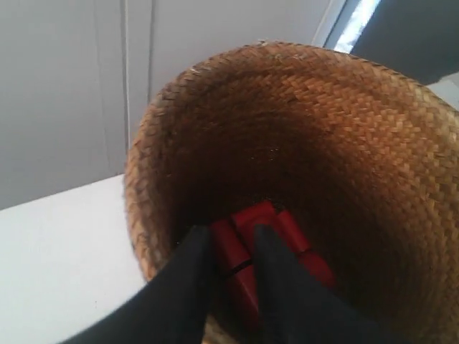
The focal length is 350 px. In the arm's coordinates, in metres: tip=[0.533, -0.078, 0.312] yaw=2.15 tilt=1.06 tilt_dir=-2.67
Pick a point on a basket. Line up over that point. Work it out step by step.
Basket: pixel (319, 132)
Where the gripper would land: below the picture
Gap right in the picture ≈ 0.116 m
Gap up in the picture ≈ 0.193 m
Picture right, in the arm's axes = (cos(yaw), sin(yaw)) = (cos(2.15), sin(2.15)) = (-0.547, 0.837)
Picture up, in the arm's axes = (-sin(yaw), cos(yaw)) = (-0.837, -0.547)
Move = gap right × picture right + gap up × picture up = 0.116 × (-0.547, 0.837) + 0.193 × (-0.837, -0.547) = (-0.225, -0.008) m
Target = tip + move = (0.533, -0.078) + (-0.225, -0.008) = (0.308, -0.086) m
Distance to move = √((-0.225)² + (-0.008)²) = 0.225 m
Already lined up (within 0.02 m)? 0.225 ≥ 0.02, so no
